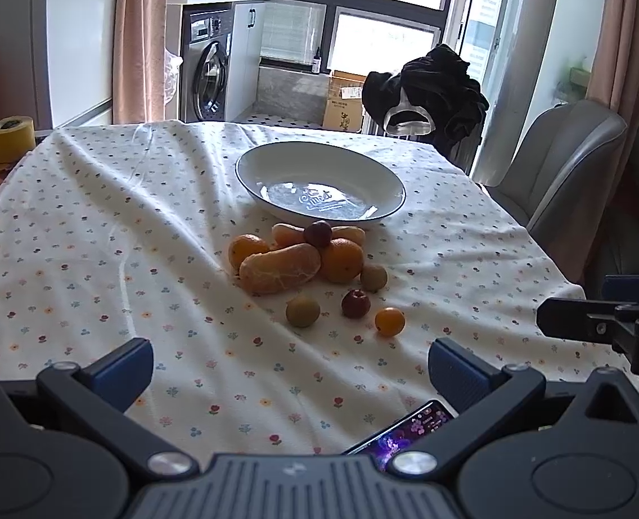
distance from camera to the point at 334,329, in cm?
35.2
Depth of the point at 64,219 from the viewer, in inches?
15.7
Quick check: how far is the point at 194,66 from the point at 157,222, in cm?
163.3
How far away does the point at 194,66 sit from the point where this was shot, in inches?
68.4
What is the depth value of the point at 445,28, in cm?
253.8
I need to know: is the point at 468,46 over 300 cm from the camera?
No.
